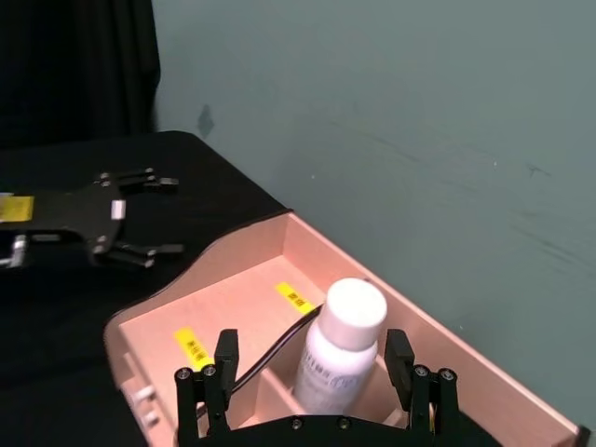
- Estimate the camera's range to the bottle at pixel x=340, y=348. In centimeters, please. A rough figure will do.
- 21 cm
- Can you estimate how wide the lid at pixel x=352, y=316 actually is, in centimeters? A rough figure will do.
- 3 cm
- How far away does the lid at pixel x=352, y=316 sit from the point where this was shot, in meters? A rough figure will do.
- 0.20 m
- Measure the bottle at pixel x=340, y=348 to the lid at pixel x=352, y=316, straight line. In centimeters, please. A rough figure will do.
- 2 cm
